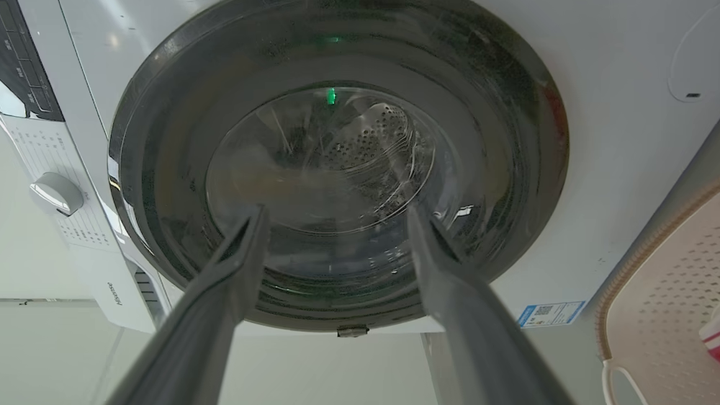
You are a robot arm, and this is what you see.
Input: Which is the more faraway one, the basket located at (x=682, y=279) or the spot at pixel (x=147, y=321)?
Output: the spot at pixel (x=147, y=321)
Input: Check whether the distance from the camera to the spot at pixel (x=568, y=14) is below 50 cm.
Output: yes
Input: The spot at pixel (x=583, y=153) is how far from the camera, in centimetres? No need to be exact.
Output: 46 cm
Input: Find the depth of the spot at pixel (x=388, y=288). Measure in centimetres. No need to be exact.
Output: 54 cm
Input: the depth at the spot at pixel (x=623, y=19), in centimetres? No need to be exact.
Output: 36 cm
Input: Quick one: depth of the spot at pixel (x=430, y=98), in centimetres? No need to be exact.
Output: 35 cm
